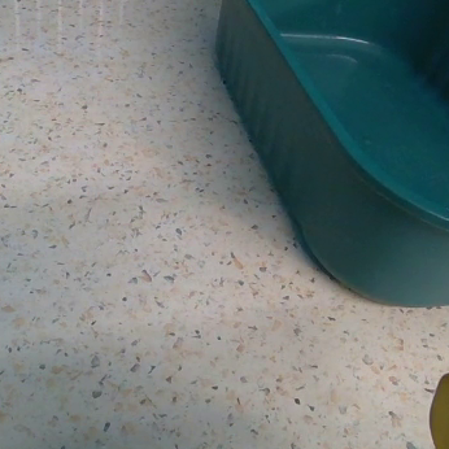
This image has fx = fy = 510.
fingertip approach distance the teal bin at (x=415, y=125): 235 mm.
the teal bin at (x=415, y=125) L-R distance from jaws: Right by 144 mm.
